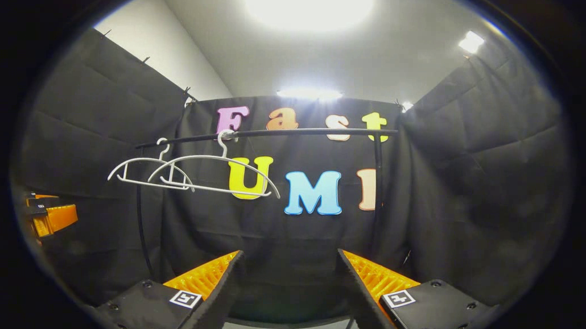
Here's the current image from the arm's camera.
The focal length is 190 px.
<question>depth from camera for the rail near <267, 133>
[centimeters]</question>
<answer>approximately 46.2 cm</answer>
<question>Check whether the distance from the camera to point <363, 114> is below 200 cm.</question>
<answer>yes</answer>
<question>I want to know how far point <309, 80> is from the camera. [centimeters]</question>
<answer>approximately 253.8 cm</answer>
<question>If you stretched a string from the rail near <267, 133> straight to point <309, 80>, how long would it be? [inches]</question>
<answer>approximately 99.1 in</answer>
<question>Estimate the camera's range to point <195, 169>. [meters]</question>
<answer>approximately 1.159 m</answer>
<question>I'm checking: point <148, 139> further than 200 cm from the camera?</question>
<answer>no</answer>
